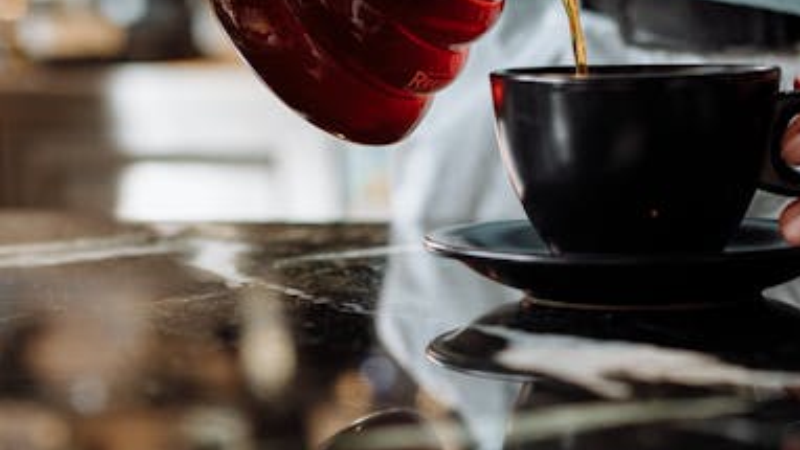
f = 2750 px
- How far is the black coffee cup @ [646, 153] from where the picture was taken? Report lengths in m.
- approx. 0.871 metres
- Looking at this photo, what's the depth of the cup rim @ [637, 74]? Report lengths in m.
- approx. 0.925 metres
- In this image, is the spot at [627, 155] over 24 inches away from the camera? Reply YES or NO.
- YES
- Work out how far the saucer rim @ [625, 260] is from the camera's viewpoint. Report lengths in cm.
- approx. 85.8 centimetres
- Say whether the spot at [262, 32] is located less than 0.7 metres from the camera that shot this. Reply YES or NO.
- NO
